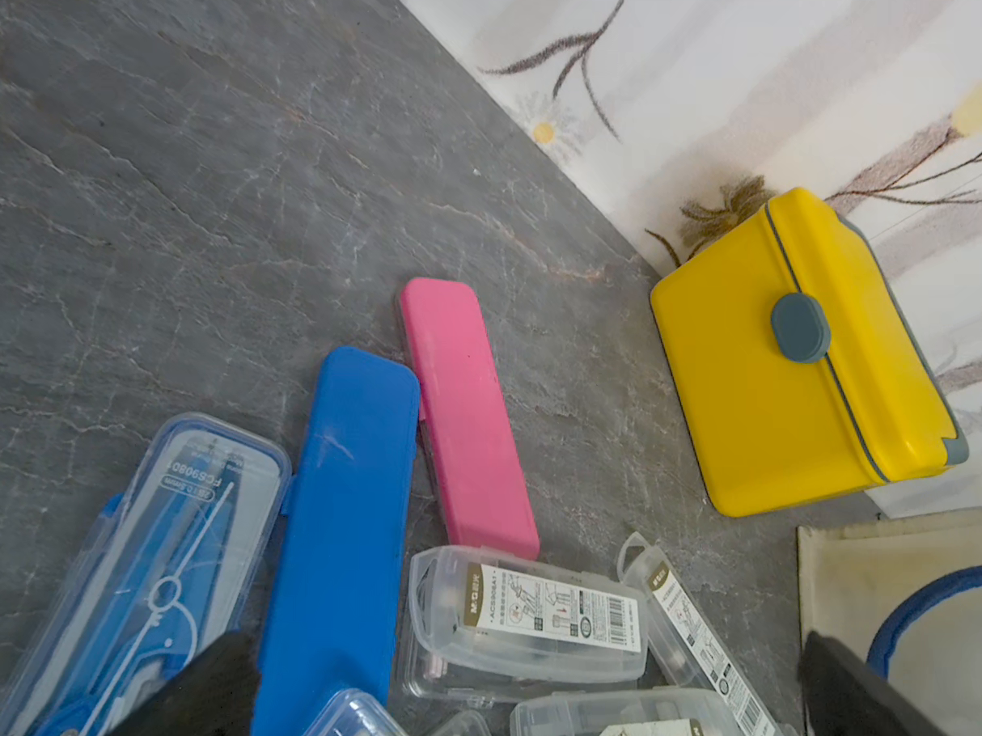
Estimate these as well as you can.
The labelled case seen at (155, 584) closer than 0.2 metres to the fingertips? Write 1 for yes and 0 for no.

1

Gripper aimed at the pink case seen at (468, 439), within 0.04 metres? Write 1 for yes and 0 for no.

0

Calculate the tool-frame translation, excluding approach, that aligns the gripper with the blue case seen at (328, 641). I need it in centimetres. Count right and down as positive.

-7.5, 9.7

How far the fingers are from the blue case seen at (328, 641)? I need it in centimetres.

14.3

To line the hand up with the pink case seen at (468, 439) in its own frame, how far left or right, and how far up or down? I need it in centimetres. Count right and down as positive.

-3.1, 7.9

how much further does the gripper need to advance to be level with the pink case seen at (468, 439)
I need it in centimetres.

17.2

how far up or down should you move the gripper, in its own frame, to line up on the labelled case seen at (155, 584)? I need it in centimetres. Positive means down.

5.8

